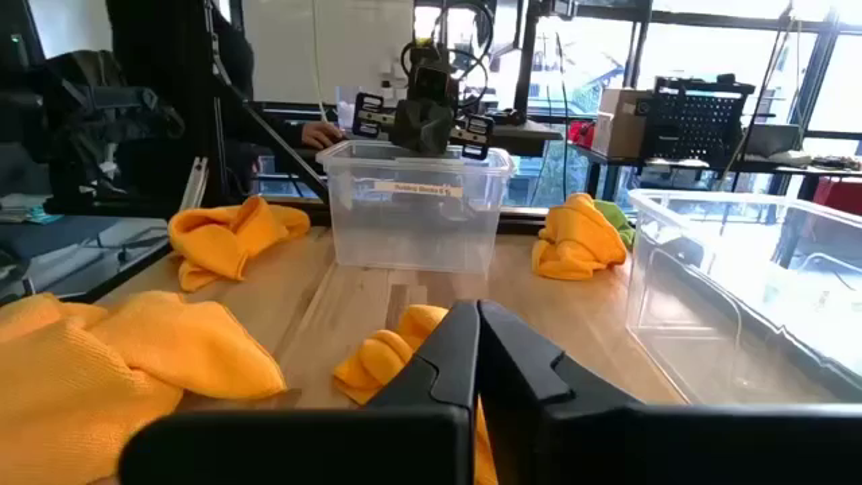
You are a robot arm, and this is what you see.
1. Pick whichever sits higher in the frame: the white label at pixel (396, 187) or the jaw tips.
The white label at pixel (396, 187).
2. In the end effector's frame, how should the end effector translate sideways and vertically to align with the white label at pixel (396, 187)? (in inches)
Left by 2.6 inches, down by 2.7 inches.
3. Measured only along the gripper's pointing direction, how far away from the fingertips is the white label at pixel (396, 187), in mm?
Roughly 436 millimetres.
